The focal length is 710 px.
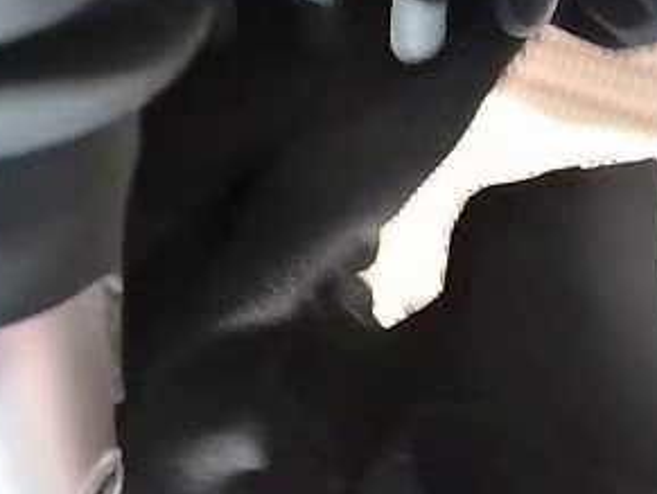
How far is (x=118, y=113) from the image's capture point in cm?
6.2

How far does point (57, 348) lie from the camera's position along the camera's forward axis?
7.2 cm

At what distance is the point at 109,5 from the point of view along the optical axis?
2.23 inches

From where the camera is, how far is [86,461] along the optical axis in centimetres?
8.3

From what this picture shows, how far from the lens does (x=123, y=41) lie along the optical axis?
0.191ft

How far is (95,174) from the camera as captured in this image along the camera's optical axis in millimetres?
65

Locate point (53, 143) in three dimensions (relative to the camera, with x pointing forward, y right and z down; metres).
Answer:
(0.059, -0.023, -0.009)

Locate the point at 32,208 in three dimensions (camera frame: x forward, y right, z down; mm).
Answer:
(62, -26, -3)

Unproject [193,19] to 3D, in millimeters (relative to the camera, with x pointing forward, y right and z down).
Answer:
(64, -12, -21)

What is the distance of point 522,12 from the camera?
14.9cm

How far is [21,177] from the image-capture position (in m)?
0.06

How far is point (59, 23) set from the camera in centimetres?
5.5
